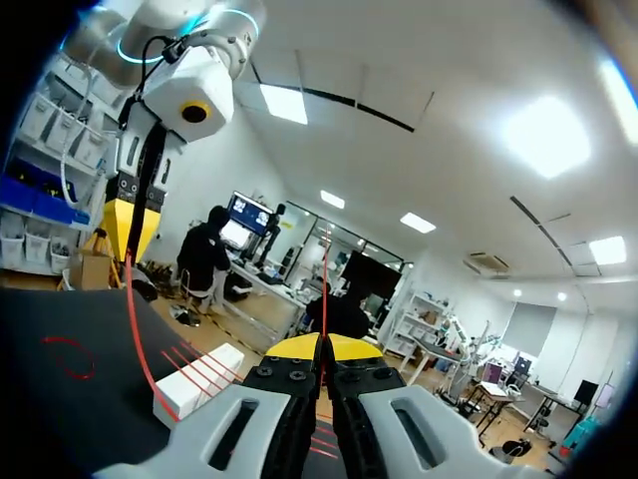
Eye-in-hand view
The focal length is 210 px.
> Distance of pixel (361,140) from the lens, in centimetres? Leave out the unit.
225.9
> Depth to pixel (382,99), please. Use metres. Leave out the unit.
1.478
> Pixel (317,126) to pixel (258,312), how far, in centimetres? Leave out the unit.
288.8
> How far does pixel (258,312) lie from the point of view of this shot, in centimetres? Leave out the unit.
315.2
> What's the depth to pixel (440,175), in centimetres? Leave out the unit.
205.2
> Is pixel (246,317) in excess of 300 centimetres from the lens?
No.
